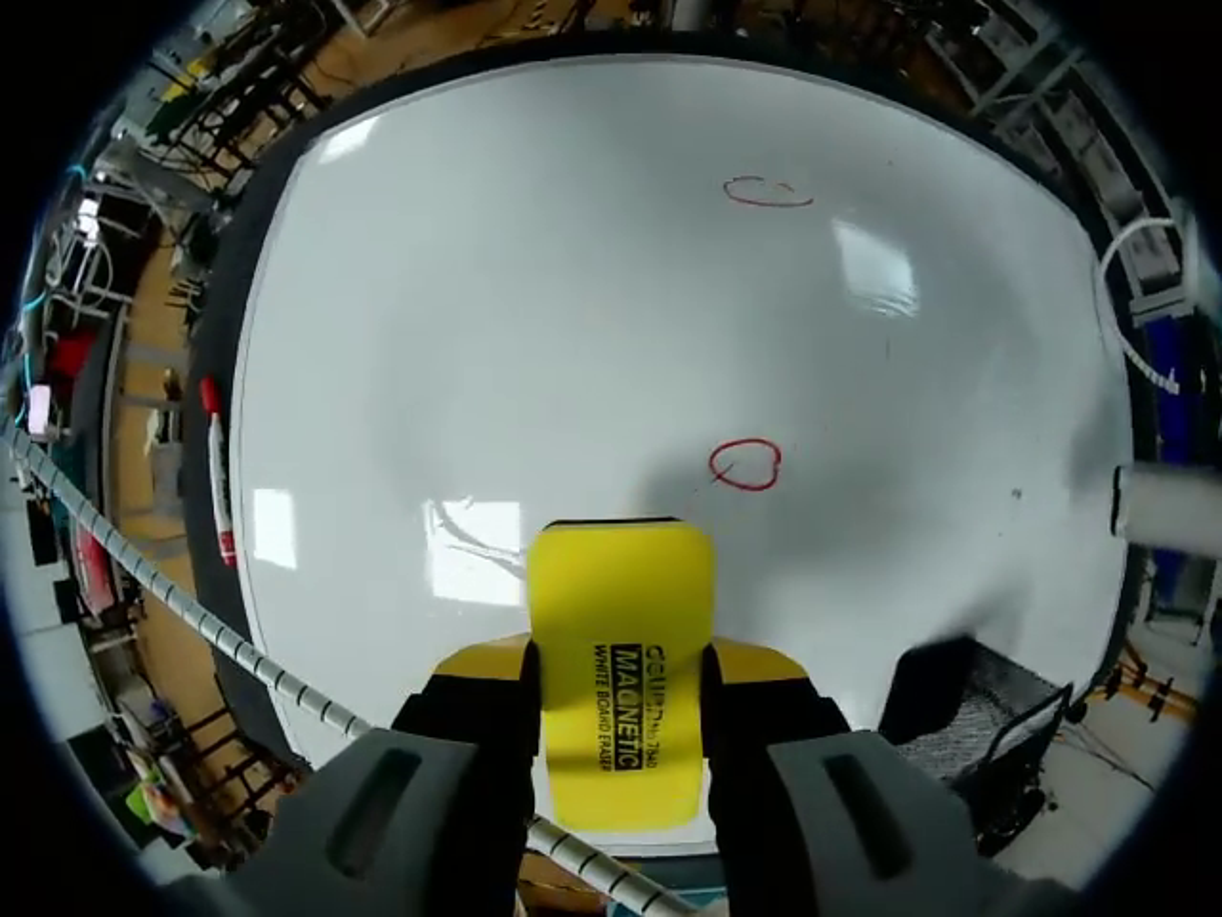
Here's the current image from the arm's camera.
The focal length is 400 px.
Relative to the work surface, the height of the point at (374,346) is 0.0 inches.
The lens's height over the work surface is 7.2 inches.
